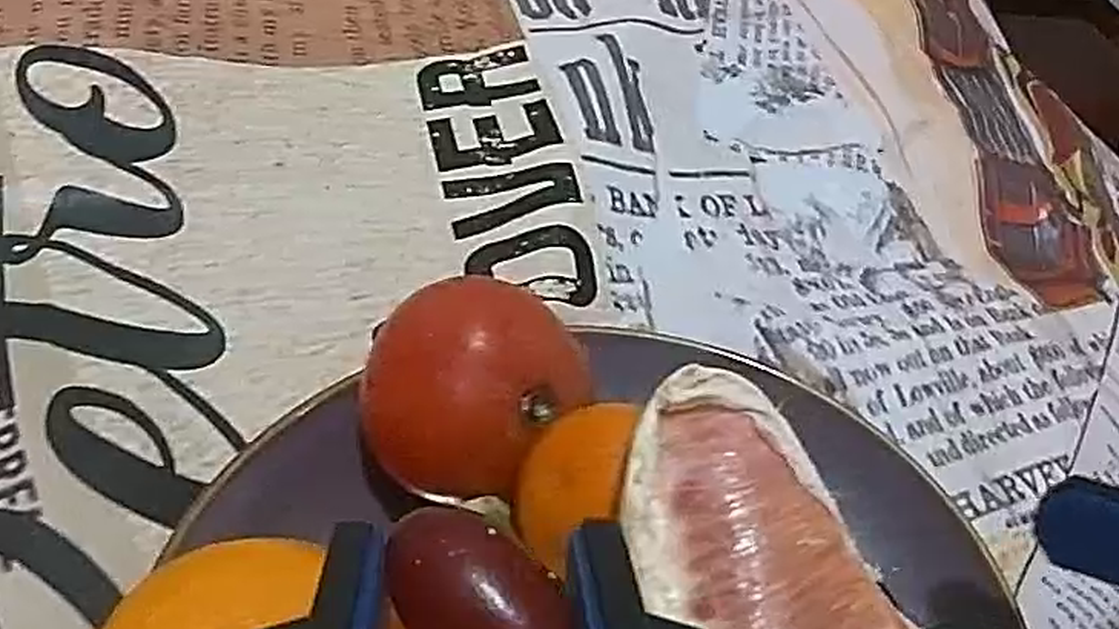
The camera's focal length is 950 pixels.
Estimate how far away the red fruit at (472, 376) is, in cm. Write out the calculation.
Real span ≈ 4.6 cm
Edges: (391, 474), (537, 298)
Span in the image = √((537 − 391)² + (474 − 298)²) = 229 px
Depth = focal length × real span / span in the image = 950 × 4.6 / 229 = 19.1 cm
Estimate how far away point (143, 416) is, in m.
0.224
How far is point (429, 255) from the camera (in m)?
0.275
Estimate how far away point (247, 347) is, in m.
0.250
